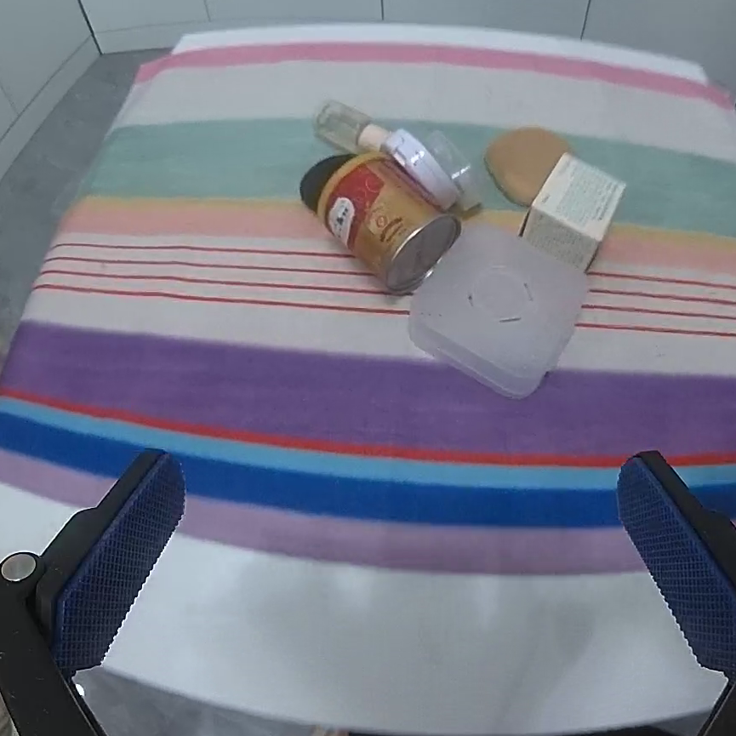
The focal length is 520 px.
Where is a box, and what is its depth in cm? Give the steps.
Location: (571, 213)
Opposite edges: (538, 192), (607, 229)
Span in pixels = sqrt((607 - 538)**2 + (229 - 192)**2) = 78 px
True span ~ 4.2 cm
Distance = focal length * true span / span in pixels = 520 * 4.2 / 78 = 28.0 cm
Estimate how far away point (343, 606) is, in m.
0.219
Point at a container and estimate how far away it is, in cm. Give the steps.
Location: (362, 197)
Opposite edges: (346, 247), (405, 180)
Span in pixels = sqrt((405 - 346)**2 + (247 - 180)**2) = 89 px
True span ~ 4.9 cm
Distance = focal length * true span / span in pixels = 520 * 4.9 / 89 = 28.6 cm
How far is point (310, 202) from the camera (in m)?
0.331
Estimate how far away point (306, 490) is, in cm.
24.8
